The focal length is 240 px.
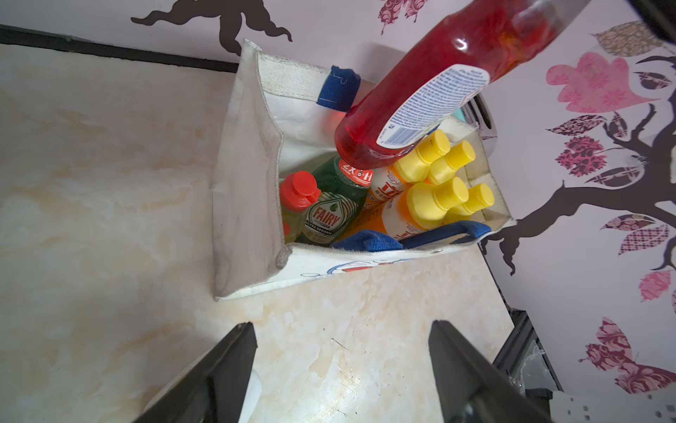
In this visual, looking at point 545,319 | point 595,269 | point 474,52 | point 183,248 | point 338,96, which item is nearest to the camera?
point 474,52

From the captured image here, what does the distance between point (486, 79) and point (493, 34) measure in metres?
0.03

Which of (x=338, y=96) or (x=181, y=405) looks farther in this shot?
(x=338, y=96)

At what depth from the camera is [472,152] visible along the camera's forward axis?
11.86 inches

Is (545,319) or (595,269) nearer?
(595,269)

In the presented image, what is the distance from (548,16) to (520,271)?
2.555 feet

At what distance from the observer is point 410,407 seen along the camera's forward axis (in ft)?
1.32

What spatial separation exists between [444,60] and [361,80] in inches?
3.70

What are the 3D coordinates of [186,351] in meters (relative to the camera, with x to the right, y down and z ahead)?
(-0.177, 0.161, 0.272)

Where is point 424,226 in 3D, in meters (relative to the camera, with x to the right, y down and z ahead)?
(0.100, 0.026, 0.279)

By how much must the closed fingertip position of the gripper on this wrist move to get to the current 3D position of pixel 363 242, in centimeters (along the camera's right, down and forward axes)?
(1.7, -2.3, 8.2)

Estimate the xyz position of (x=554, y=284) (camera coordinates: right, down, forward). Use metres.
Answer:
(0.586, 0.211, 0.645)

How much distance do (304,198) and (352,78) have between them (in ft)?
0.37

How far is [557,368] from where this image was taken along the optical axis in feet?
2.20

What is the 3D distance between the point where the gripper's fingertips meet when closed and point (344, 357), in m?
0.33

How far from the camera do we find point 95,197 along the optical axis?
272 millimetres

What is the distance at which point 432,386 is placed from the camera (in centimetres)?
44.0

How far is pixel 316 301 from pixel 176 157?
0.28 meters

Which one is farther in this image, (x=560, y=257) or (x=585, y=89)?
(x=560, y=257)

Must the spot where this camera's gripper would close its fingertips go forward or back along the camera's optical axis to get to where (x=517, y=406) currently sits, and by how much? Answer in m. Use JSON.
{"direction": "back", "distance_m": 0.039}

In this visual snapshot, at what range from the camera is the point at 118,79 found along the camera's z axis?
1.063 ft

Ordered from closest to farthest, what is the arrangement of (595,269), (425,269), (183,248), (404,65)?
(404,65) → (183,248) → (425,269) → (595,269)

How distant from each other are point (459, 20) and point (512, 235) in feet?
2.44

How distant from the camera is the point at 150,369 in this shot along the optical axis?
25.1 cm

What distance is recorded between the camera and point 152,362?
254mm

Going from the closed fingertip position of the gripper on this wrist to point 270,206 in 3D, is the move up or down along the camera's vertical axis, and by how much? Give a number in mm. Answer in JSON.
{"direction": "up", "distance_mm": 48}

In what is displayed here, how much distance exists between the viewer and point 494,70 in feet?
0.47
